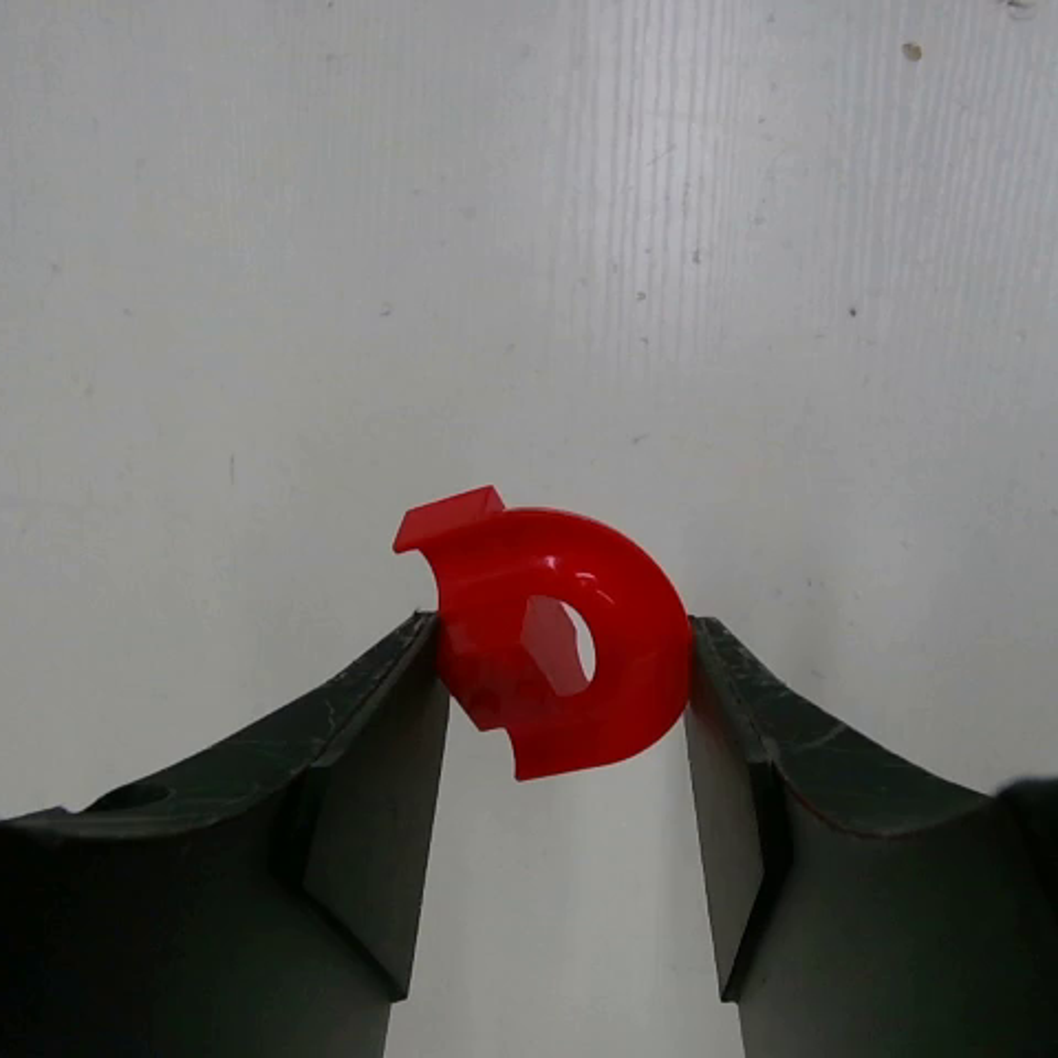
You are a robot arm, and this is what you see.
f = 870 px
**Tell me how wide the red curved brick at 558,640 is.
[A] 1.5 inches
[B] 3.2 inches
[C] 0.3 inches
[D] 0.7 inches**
[A]

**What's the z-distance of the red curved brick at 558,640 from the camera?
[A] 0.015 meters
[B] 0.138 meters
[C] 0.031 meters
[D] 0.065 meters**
[B]

